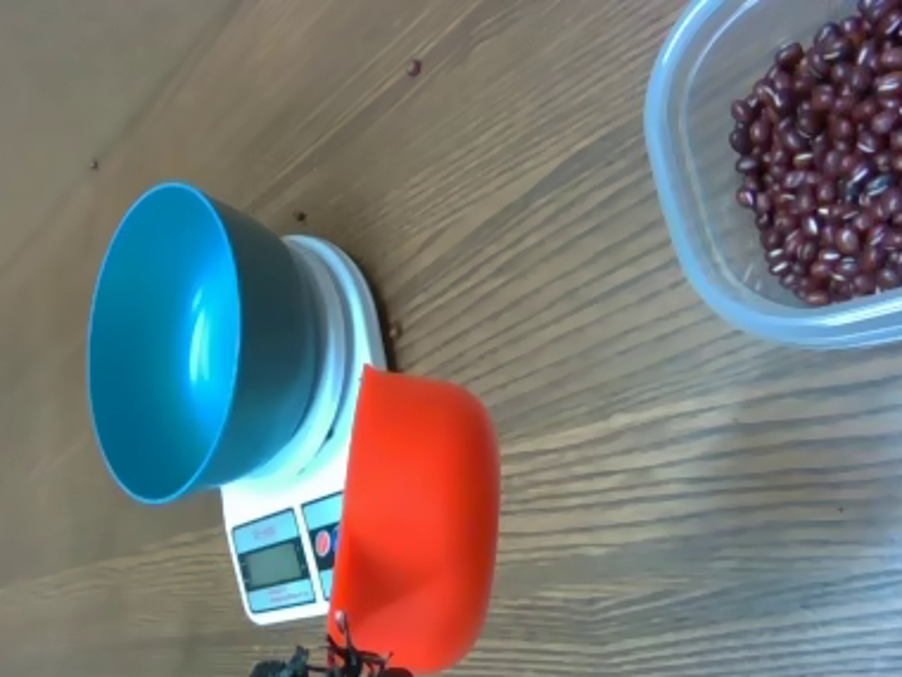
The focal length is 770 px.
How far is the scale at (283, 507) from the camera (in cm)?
46.4
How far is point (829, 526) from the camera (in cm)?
25.9
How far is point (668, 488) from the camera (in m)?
0.30
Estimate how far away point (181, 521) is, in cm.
57.4
